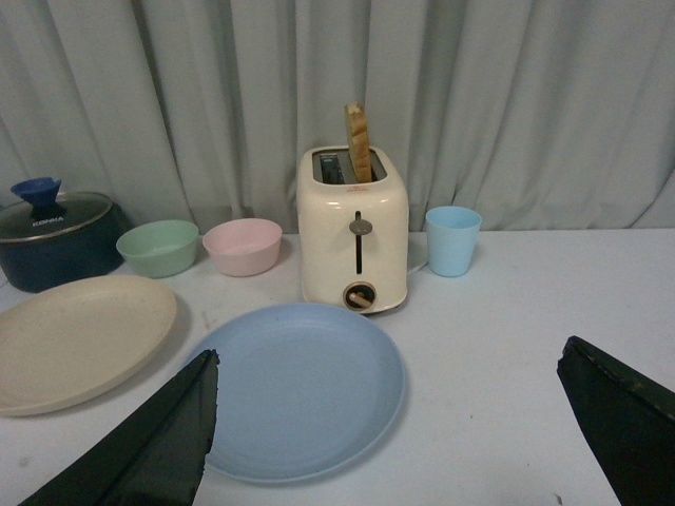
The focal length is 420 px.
1. Distance of point (609, 143) from the lens? No need to be exact.
617 mm
2. checking depth order, point (188, 294) or the blue plate at (300, 387) nearer the camera? Don't guess: give "NOT_FOUND" if it isn't shown.
the blue plate at (300, 387)
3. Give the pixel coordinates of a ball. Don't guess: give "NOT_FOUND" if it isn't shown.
NOT_FOUND
